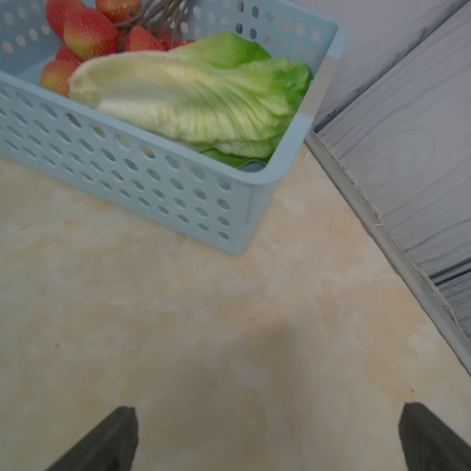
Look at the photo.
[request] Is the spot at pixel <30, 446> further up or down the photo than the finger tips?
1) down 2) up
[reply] 1) down
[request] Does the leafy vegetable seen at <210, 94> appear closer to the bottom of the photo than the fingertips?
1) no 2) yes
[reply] 1) no
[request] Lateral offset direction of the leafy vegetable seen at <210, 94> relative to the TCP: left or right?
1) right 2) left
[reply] 2) left
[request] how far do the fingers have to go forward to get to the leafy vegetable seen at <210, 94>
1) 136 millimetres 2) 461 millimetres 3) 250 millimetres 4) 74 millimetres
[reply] 1) 136 millimetres
